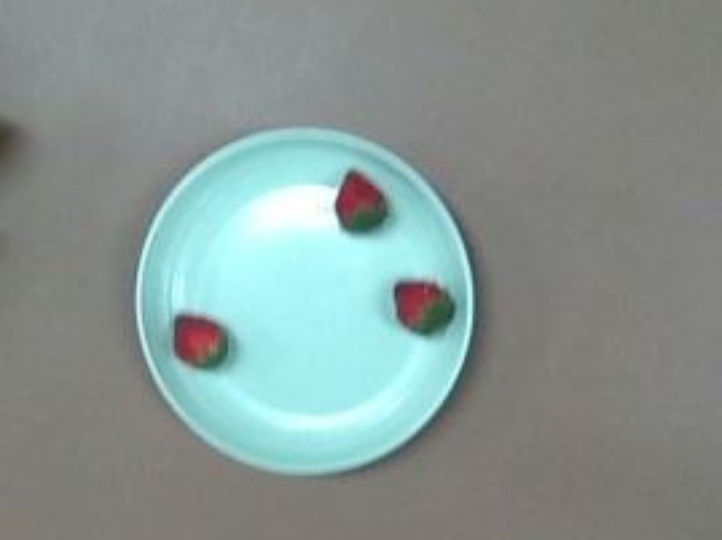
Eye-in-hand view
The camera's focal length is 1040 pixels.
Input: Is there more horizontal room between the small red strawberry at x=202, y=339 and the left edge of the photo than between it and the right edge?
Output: no
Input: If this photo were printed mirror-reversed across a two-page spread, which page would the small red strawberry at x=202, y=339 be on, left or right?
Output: right
